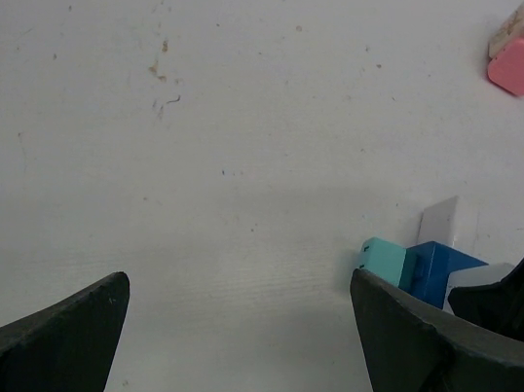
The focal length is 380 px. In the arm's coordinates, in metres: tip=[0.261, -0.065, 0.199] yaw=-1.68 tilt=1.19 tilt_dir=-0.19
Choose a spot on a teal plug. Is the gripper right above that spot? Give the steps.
Teal plug: at (386, 259)
Spot straight below the gripper: (201, 315)
Gap right in the image ≈ 0.155 m
Gap up in the image ≈ 0.048 m
Image right, in the arm's axes = (cos(yaw), sin(yaw)) = (cos(-1.68), sin(-1.68)) = (-0.109, -0.994)
Image up, in the arm's axes = (-sin(yaw), cos(yaw)) = (0.994, -0.109)
Move = gap right × image right + gap up × image up = 0.155 × (-0.109, -0.994) + 0.048 × (0.994, -0.109) = (0.031, -0.159) m
New position = tip + move = (0.261, -0.065) + (0.031, -0.159) = (0.292, -0.224) m
Distance to move = √(0.031² + (-0.159)²) = 0.162 m
Lined up (within 0.02 m)? 0.162 ≥ 0.02, so no
